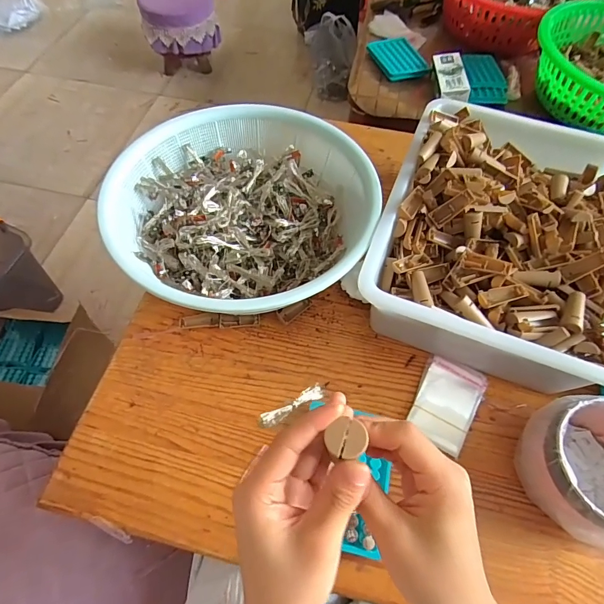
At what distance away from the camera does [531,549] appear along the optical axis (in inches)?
15.05

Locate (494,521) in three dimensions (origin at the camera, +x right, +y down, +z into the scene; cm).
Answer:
(19.3, 22.1, 39.1)

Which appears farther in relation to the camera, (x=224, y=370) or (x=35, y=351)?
(x=35, y=351)

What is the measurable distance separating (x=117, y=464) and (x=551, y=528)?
0.451 meters

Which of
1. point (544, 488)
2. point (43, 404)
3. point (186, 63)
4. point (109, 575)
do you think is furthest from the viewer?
point (186, 63)

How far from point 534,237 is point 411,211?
0.140m

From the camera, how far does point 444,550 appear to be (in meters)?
0.201

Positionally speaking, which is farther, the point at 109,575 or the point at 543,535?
the point at 109,575

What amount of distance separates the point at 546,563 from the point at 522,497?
58mm

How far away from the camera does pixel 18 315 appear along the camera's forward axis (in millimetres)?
887

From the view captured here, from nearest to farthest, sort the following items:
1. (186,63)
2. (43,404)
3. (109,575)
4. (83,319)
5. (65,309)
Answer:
(109,575) < (43,404) < (83,319) < (65,309) < (186,63)

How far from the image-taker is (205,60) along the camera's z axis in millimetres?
1579

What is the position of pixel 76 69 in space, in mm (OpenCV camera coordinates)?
(-901, -929, 1559)

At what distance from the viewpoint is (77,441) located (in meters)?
0.426

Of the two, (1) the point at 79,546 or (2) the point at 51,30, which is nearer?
(1) the point at 79,546

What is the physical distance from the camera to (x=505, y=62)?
84.2 centimetres

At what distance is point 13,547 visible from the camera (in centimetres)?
45.3

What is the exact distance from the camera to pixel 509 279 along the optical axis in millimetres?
439

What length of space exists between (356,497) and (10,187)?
1.594m

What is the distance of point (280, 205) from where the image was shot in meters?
0.538

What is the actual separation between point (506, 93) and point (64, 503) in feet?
3.211

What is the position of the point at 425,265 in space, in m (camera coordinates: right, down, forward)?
(0.142, -0.042, 0.448)

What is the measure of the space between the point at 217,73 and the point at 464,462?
5.663 ft
